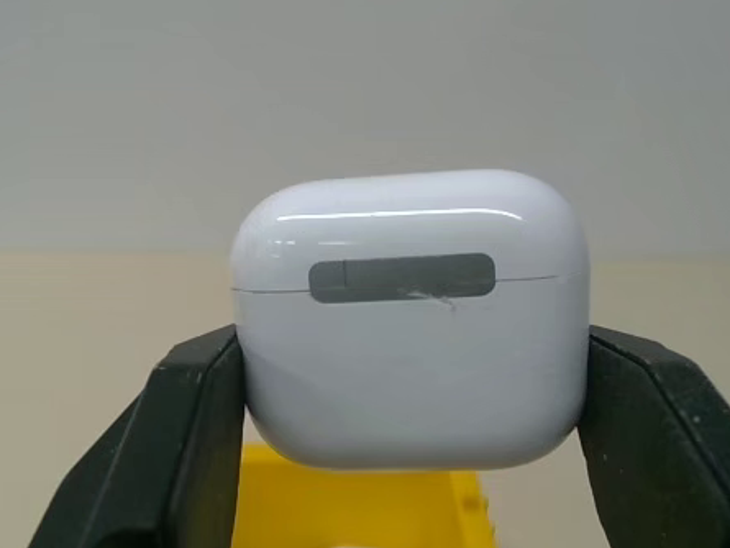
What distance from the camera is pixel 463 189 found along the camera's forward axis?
8.7cm

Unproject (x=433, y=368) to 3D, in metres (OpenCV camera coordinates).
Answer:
(0.009, 0.013, 0.086)

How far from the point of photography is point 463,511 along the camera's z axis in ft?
0.793

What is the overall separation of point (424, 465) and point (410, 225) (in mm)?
33

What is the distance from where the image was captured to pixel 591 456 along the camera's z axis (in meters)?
0.089

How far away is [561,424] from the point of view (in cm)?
8.7

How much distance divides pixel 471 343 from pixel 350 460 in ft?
0.078

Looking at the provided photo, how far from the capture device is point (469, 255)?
0.084 metres

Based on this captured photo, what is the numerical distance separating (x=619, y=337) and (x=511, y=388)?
17 mm

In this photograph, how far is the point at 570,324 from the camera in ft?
0.281

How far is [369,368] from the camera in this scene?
8.6cm

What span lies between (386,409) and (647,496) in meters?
0.033

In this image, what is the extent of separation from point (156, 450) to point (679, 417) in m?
0.054

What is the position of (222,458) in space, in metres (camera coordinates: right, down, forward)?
(-0.017, 0.022, 0.077)

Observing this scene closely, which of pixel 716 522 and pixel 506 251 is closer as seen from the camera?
pixel 716 522

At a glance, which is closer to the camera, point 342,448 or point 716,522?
point 716,522

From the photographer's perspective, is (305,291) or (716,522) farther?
(305,291)

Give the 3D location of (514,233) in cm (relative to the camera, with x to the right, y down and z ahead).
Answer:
(1.9, -0.5, 8.4)

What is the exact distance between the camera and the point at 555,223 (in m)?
0.085

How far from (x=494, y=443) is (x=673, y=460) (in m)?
0.025

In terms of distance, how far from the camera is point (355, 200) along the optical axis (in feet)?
0.287
